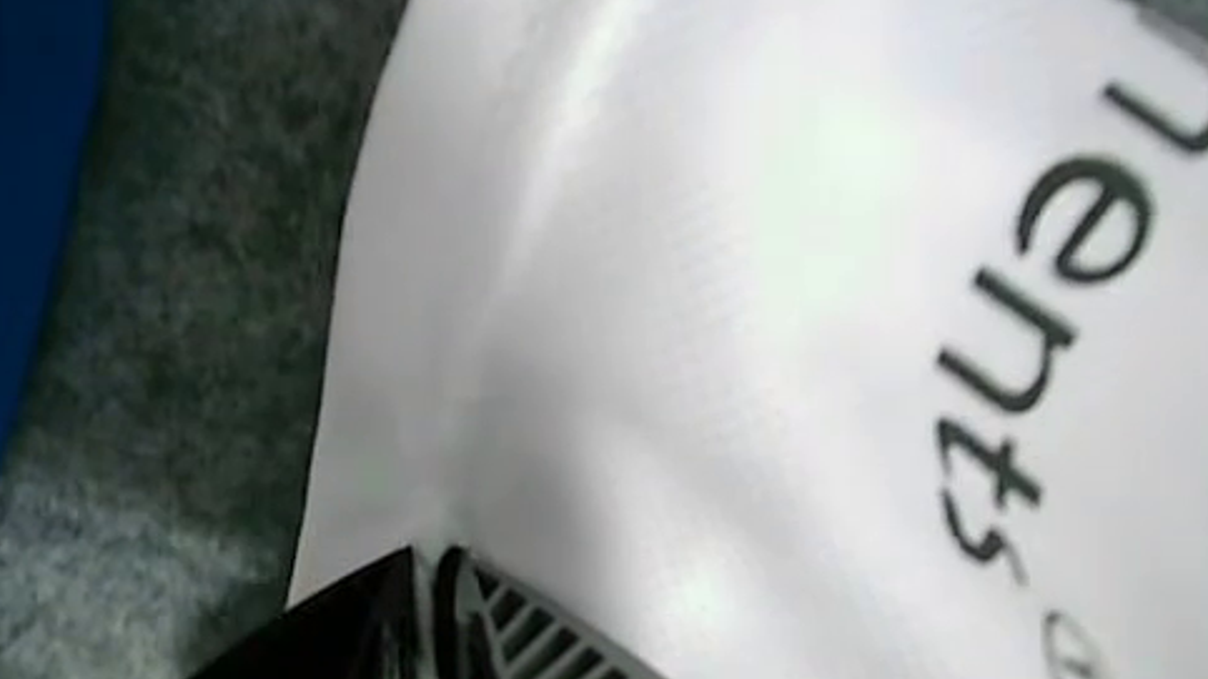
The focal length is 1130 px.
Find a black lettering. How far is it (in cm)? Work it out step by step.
Position in the image: (1121, 191)
Endpoints: (1058, 272), (1119, 162)
Size in pixels = √((1119 - 1058)² + (272 - 162)²) = 126 px
Actual size ≈ 1.2 cm
Distance from the camera = focal length × actual size / size in pixels = 1130 × 1.2 / 126 = 10.8 cm
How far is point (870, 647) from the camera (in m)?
0.13
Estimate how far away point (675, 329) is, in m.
0.12
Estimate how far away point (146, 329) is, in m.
0.12
